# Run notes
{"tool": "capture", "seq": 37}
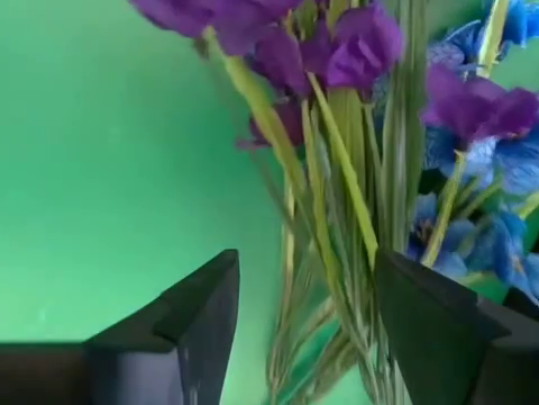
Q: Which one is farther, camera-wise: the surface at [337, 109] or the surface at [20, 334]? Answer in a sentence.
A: It's the surface at [20, 334].
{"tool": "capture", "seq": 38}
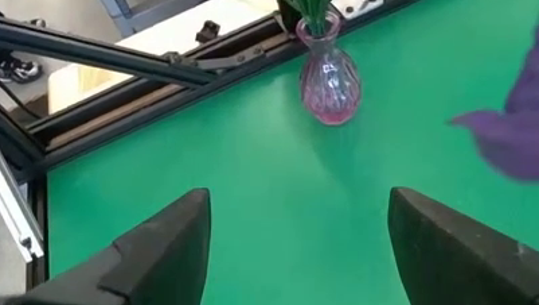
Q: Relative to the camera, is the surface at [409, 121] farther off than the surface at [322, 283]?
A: yes
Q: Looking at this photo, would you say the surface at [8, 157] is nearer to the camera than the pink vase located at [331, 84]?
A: no
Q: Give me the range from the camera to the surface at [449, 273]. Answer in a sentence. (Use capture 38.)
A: It's about 3.2 in away.
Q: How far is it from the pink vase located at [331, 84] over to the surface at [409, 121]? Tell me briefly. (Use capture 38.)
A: 3.5 in or so.
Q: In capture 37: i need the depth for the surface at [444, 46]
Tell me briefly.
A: 5.1 in.
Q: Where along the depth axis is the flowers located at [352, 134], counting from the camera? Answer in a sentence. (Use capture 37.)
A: The camera is 4.8 in from the flowers located at [352, 134].
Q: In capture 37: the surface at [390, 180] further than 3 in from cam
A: yes
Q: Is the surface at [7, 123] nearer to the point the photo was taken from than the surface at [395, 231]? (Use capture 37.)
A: no
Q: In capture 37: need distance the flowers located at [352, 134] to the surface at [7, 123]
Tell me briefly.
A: Roughly 5.6 in.
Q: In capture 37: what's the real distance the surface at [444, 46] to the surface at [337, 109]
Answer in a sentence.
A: It's about 1.9 in.
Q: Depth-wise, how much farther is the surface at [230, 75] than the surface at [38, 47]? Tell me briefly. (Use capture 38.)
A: By about 3.8 in.
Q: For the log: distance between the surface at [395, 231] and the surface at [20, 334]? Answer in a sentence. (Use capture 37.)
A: It's about 7.6 in.
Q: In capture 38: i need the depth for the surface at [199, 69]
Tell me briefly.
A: 18.8 in.
